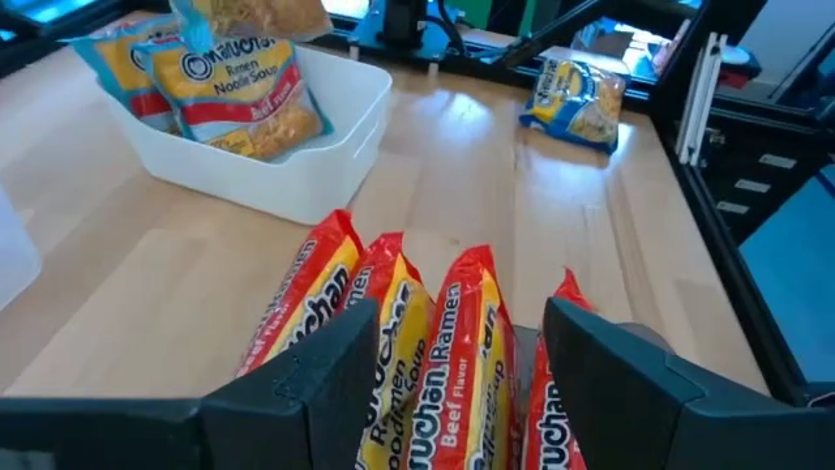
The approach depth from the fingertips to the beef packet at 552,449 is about 2.6 cm.
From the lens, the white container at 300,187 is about 32.7 cm away.
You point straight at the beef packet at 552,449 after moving 4.0 cm right and 7.4 cm down.
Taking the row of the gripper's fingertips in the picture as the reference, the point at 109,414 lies below it.
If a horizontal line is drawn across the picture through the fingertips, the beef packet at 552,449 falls below it.
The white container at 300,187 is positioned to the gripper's left.
